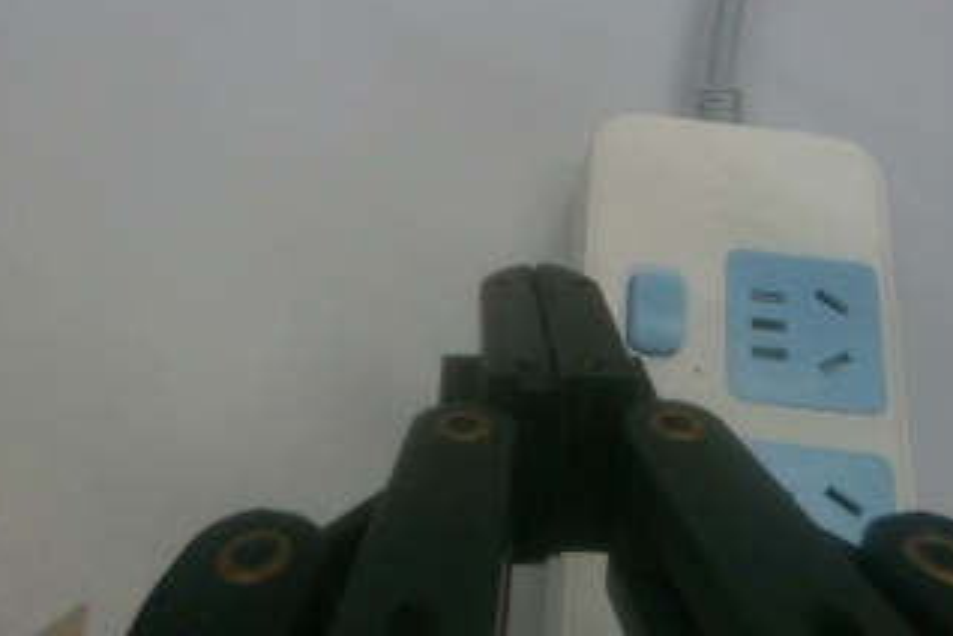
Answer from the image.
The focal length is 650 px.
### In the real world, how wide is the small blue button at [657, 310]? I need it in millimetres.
12 mm

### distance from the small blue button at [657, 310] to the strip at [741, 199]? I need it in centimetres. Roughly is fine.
4 cm

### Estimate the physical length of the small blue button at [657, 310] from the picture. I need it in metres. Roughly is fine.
0.02 m

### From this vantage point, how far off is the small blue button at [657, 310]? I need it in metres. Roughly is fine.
0.14 m

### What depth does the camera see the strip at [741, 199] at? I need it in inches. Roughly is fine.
6 in

